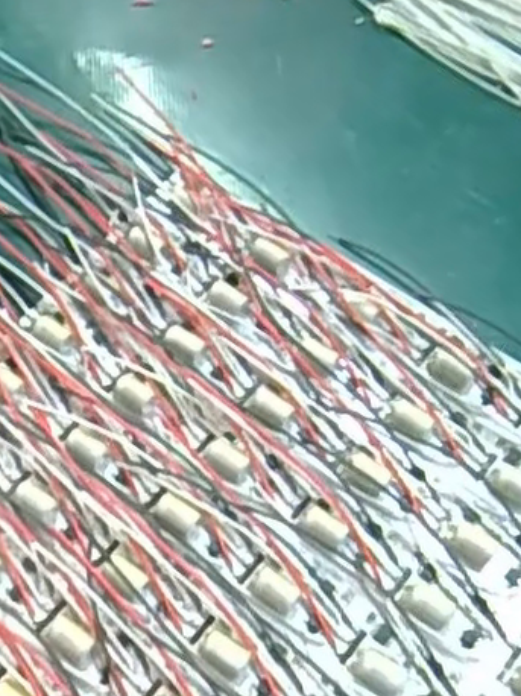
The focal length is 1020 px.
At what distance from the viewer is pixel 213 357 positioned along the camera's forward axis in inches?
12.56

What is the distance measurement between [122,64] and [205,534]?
0.618ft

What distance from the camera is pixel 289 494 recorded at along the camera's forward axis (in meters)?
0.299

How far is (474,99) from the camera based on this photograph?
0.378m

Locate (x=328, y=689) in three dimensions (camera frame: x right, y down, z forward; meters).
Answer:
(0.018, 0.091, 0.270)

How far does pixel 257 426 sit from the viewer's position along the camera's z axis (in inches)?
12.08

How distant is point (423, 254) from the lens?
0.346 m

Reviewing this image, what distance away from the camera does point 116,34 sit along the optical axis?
1.299ft

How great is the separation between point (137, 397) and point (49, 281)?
54 mm

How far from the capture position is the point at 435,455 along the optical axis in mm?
305

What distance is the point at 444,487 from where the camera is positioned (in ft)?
0.987

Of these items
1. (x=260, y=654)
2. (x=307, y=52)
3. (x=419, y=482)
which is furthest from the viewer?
(x=307, y=52)

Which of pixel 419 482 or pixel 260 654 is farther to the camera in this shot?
pixel 419 482

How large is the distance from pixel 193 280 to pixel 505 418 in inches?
4.22

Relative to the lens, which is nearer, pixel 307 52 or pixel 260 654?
pixel 260 654

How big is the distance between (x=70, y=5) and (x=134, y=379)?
0.573 ft

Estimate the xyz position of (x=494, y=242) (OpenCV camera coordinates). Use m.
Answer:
(0.078, -0.035, 0.347)

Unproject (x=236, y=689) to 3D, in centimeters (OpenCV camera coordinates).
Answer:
(-0.6, 9.1, 26.7)

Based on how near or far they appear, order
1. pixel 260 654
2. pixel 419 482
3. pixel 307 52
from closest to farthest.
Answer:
pixel 260 654 → pixel 419 482 → pixel 307 52

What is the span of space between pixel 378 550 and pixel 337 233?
113mm

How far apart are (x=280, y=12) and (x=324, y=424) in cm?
18.0

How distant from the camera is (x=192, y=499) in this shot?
29.1 cm
